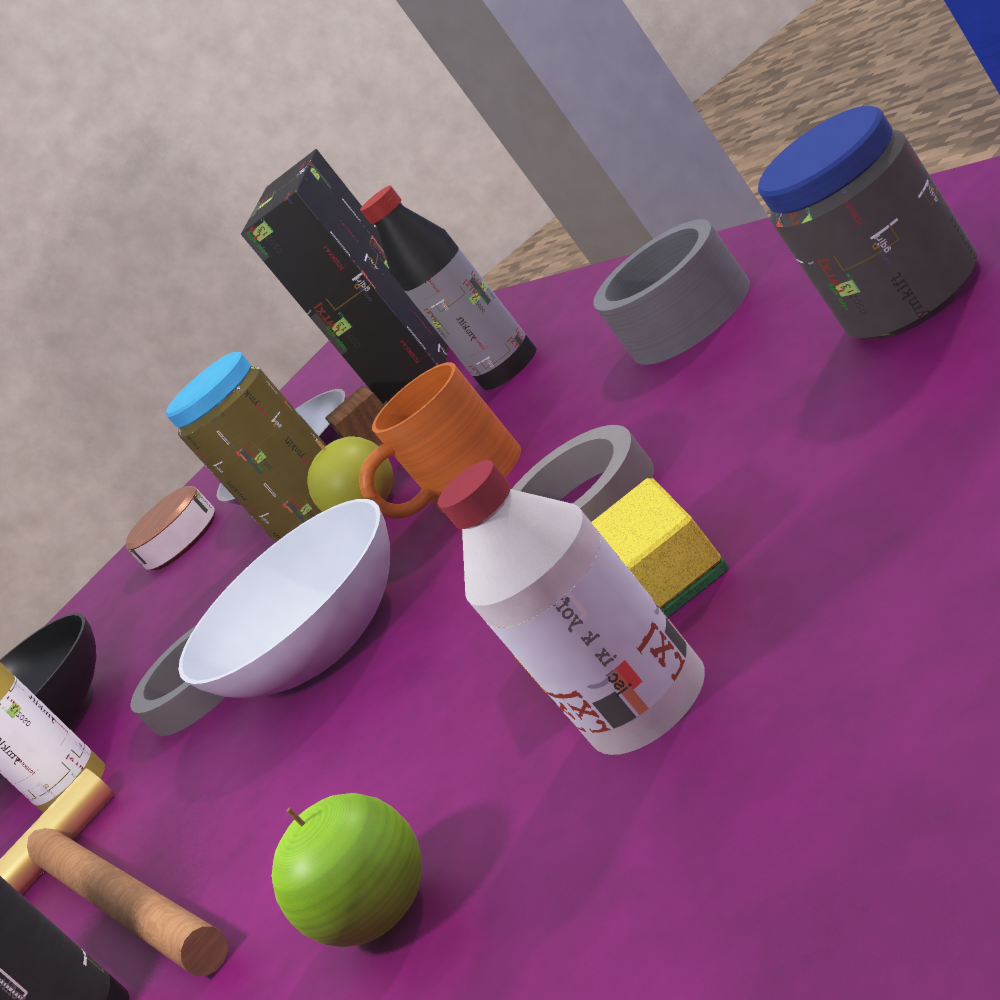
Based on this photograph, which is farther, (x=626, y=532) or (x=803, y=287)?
(x=803, y=287)

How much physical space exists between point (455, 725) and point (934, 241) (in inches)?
14.19

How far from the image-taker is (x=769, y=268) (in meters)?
1.03

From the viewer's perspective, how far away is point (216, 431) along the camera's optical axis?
3.882ft

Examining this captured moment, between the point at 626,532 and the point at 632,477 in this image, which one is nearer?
the point at 626,532

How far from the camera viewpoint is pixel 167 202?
385.4cm

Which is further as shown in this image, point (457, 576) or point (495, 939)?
point (457, 576)

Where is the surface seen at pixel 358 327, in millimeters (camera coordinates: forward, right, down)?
(1296, -119, -145)

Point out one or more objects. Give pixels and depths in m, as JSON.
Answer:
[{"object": "mug", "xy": [436, 437], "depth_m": 1.026}]

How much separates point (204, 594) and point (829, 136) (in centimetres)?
67.4

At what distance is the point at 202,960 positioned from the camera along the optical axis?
30.27 inches

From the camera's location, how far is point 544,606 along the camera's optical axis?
655 millimetres

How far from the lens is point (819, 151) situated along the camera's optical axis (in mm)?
818

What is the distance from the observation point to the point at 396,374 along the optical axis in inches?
51.74

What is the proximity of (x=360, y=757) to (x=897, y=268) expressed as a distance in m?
0.40

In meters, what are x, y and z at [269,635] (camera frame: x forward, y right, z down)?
(1.059, -0.159, 0.093)

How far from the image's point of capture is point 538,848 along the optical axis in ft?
2.22

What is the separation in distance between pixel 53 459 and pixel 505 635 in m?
3.48
